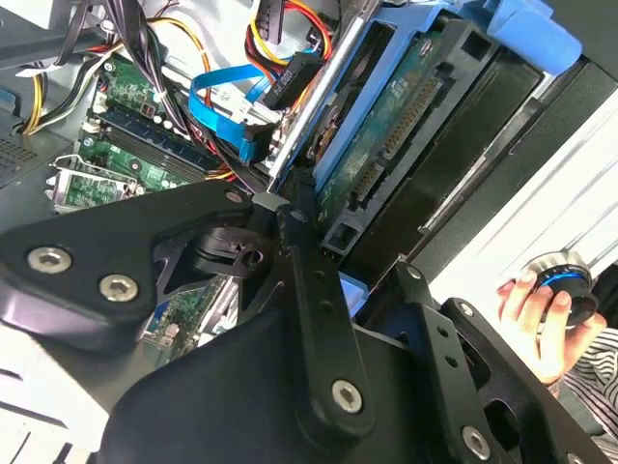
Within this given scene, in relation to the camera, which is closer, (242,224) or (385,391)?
(385,391)

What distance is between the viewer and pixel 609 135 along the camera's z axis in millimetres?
344

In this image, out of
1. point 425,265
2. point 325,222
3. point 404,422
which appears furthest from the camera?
point 425,265

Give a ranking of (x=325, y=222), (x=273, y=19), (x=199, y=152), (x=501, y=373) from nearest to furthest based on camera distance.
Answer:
(x=501, y=373), (x=325, y=222), (x=273, y=19), (x=199, y=152)

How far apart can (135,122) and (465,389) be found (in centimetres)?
31.9

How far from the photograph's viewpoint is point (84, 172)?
1.095ft

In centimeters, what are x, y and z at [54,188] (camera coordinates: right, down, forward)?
(-22.3, -3.7, 33.6)

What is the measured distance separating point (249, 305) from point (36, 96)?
298mm

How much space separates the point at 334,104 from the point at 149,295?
0.437 ft

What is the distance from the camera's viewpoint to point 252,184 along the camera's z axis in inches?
10.86

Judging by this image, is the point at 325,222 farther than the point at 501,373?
Yes

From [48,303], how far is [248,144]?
0.101 meters

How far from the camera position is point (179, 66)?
0.315 metres

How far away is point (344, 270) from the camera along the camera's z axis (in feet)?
0.410

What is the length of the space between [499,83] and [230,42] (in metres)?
0.269

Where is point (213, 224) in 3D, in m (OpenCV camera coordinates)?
(-0.025, -0.001, 0.101)

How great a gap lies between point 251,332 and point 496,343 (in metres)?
0.071

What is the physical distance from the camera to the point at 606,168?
1.183 feet

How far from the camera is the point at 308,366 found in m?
0.064

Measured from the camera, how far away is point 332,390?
0.202 feet

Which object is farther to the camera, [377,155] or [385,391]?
[377,155]

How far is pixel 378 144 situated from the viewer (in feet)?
0.353

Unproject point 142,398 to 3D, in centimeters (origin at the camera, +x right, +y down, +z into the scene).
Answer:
(-2.4, 2.4, 5.4)
